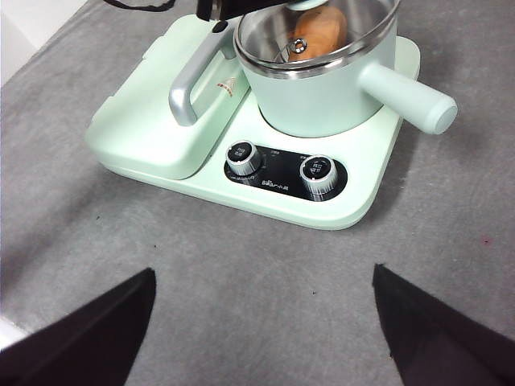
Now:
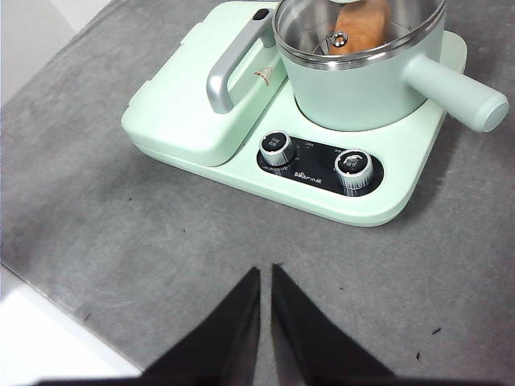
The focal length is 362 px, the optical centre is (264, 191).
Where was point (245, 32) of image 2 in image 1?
[206, 45]
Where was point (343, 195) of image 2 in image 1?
[310, 200]
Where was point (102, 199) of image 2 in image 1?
[69, 219]
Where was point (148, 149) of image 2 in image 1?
[113, 166]
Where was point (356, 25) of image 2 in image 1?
[313, 34]
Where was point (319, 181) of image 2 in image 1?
[286, 188]
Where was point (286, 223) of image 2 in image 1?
[258, 231]
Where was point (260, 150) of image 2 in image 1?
[226, 161]
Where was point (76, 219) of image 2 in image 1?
[43, 242]
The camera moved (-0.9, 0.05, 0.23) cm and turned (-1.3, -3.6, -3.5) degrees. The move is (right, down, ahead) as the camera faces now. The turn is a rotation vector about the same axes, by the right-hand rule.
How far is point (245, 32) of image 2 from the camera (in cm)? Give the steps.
In image 1: (206, 45)
Lens distortion: small
Without the rotation = (206, 45) rotated by (1.3, 3.6, 3.5) degrees = (238, 34)
Shift in x = 238 - 245 = -7 px, too small to triangulate
Depth ~ 39.9 cm
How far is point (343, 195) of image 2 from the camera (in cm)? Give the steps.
In image 1: (310, 200)
Lens distortion: small
Without the rotation = (310, 200) rotated by (1.3, 3.6, 3.5) degrees = (333, 195)
Shift in x = 333 - 343 = -10 px
Pixels from centre = 333 - 264 = 69 px
Depth = (focal length * move right - pixels from centre * move ahead) / shift = (362 * (-0.9) - 69 * 0.23) / (-10) = (-325.8 - 15.87) / (-10) = -341.67 / (-10) = 34.2 cm
